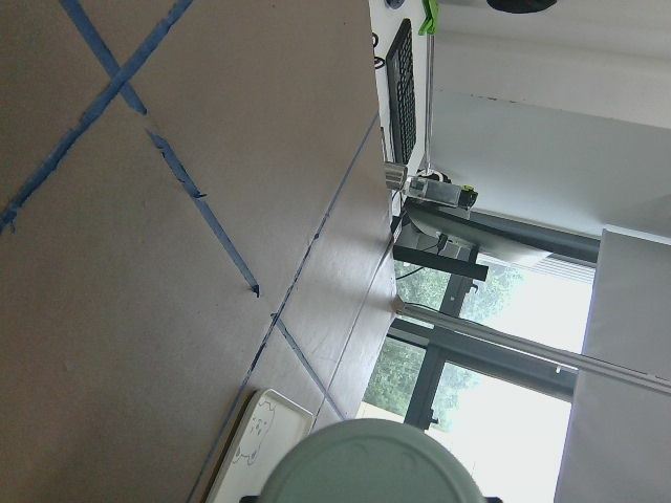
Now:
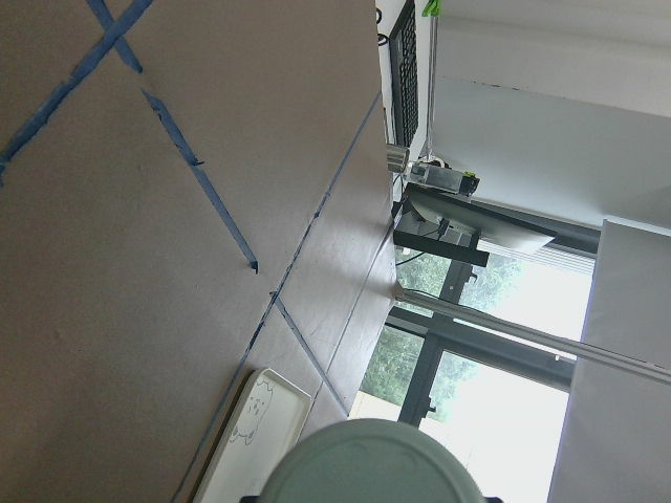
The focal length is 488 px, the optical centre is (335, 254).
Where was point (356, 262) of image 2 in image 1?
[356, 279]
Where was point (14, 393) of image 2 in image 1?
[23, 426]
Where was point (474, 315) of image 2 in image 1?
[475, 329]
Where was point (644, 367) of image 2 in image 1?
[644, 379]
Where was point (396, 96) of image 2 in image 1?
[394, 114]
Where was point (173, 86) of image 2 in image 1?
[176, 124]
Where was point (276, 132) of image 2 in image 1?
[275, 160]
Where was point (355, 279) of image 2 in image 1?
[356, 296]
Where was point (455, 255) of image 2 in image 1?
[455, 269]
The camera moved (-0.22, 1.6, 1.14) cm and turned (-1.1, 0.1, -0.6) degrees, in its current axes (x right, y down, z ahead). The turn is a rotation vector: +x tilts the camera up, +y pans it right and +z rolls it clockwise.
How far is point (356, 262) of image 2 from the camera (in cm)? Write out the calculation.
Same point in image 1: (356, 279)
Lens distortion: small
Corrected for the turn = (356, 279) rotated by (1.1, -0.1, 0.6) degrees = (355, 270)
Shift in y = 270 − 262 = 8 px, too small to triangulate
Estimated depth ≈ 97.1 cm
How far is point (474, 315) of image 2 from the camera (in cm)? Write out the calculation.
Same point in image 1: (475, 329)
Lens distortion: small
Corrected for the turn = (475, 329) rotated by (1.1, -0.1, 0.6) degrees = (473, 321)
Shift in y = 321 − 315 = 6 px, too small to triangulate
Estimated depth ≈ 141.9 cm
